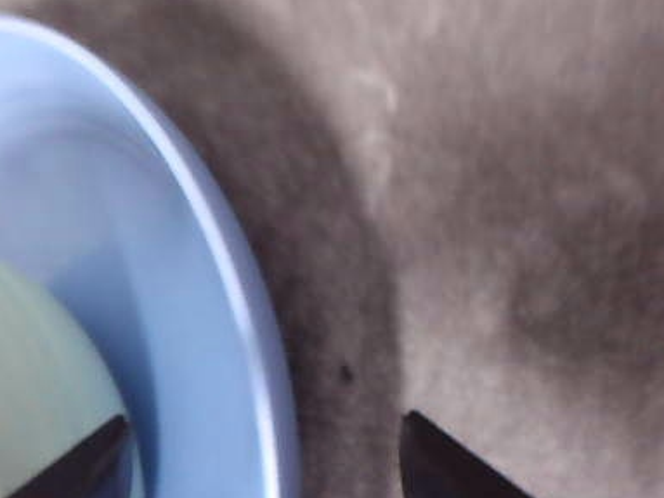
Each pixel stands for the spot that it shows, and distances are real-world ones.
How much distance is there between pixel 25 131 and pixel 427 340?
0.384ft

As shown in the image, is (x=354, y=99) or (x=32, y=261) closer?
(x=354, y=99)

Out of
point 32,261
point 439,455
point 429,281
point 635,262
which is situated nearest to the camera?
point 439,455

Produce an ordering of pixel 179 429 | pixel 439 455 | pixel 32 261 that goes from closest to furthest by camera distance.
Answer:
pixel 439 455 < pixel 179 429 < pixel 32 261

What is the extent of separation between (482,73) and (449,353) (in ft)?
0.166

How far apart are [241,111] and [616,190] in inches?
3.16

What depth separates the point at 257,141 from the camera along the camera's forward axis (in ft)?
0.558

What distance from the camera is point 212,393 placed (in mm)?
167

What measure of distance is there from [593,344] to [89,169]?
119 mm

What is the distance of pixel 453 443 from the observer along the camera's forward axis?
4.37 inches

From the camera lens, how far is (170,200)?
170mm

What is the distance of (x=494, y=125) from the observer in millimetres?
140

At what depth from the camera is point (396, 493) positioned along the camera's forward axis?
15.5 centimetres

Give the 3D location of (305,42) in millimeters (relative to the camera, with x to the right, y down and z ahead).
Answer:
(-5, -43, 162)

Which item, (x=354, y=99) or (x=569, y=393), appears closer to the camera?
(x=569, y=393)

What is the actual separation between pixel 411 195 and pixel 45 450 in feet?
0.272

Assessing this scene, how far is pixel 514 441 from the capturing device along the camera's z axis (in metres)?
0.141

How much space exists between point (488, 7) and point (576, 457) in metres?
0.078

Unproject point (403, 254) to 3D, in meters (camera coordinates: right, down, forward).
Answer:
(0.014, 0.001, 0.152)

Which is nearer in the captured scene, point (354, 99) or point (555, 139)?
point (555, 139)

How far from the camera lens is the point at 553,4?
134 mm

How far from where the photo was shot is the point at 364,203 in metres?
0.155

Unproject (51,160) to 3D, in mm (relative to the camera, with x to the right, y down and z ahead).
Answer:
(-71, -22, 193)
